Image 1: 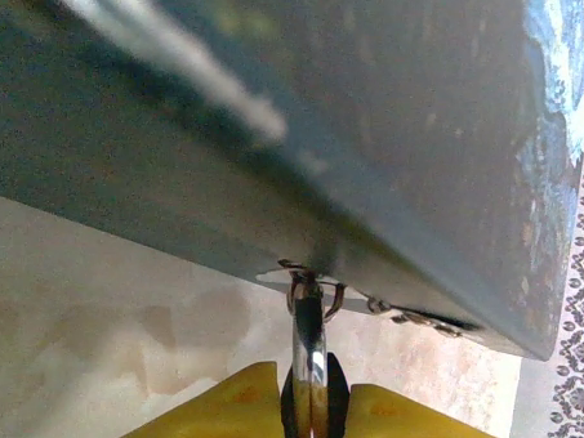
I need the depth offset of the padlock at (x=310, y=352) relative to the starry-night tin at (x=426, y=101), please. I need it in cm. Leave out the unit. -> 2.3
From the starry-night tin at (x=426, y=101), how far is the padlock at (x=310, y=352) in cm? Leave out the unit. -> 4.5
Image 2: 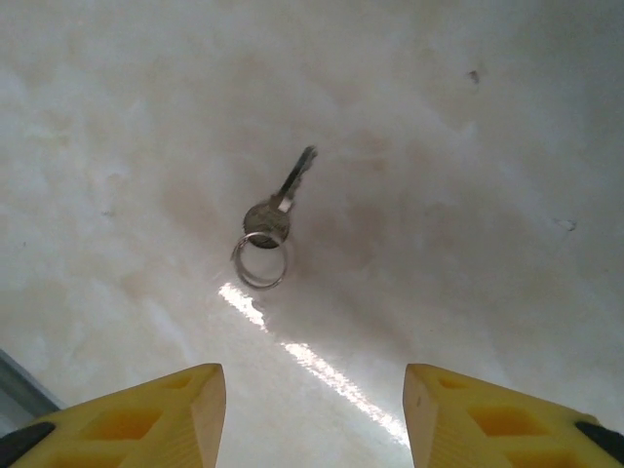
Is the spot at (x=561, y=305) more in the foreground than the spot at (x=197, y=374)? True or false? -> false
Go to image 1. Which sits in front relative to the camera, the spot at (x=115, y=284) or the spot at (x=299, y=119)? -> spot at (x=299, y=119)
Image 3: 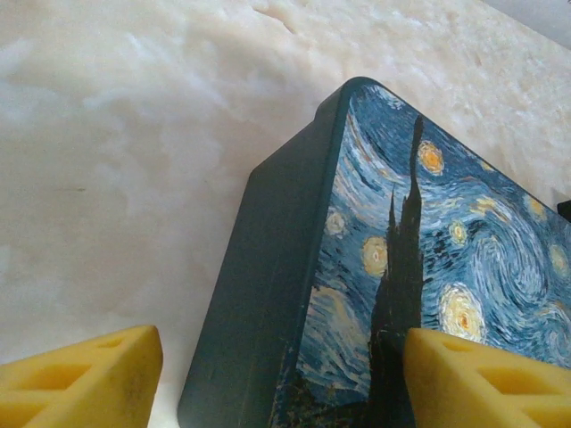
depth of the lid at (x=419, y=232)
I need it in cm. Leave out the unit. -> 11.0
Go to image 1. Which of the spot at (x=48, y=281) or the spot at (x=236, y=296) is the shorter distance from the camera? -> spot at (x=48, y=281)
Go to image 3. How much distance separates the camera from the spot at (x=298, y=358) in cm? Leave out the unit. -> 7.9
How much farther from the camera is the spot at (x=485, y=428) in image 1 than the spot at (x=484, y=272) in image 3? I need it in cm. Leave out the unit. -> 33.4
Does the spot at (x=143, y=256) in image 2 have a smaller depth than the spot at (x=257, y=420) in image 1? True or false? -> false
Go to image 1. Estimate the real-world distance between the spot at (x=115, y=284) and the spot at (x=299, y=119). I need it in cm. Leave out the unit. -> 7.4
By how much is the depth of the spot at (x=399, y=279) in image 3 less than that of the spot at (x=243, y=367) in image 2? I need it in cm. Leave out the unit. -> 4.3
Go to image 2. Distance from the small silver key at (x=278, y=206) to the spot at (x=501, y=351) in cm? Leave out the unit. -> 9.2
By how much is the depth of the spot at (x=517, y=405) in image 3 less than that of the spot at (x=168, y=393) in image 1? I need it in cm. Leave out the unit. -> 6.3
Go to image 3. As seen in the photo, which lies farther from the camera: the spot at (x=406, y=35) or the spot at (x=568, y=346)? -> spot at (x=406, y=35)
